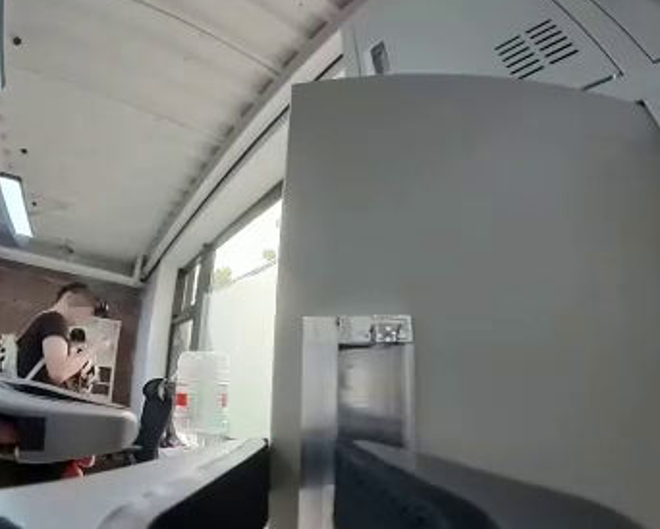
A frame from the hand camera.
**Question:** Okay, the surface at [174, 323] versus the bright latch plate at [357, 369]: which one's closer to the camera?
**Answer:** bright latch plate at [357, 369]

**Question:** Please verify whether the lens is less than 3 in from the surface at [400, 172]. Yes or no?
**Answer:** No.

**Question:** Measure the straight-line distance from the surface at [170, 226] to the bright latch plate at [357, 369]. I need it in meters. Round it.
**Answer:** 3.15

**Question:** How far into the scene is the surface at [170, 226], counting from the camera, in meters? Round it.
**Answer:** 2.75

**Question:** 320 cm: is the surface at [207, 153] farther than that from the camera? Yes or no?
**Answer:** No.

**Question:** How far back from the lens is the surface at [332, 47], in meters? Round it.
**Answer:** 1.30

